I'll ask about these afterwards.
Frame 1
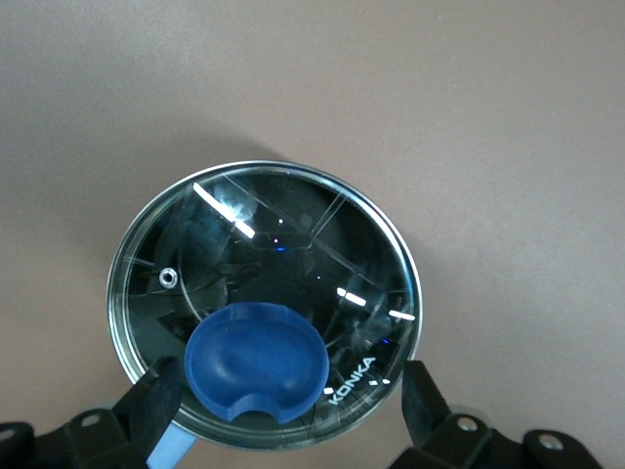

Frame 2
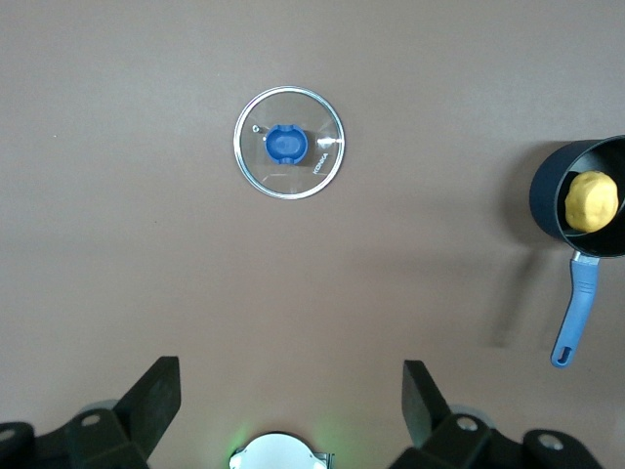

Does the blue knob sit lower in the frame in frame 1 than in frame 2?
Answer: yes
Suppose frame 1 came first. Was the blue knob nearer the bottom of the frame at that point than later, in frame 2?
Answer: yes
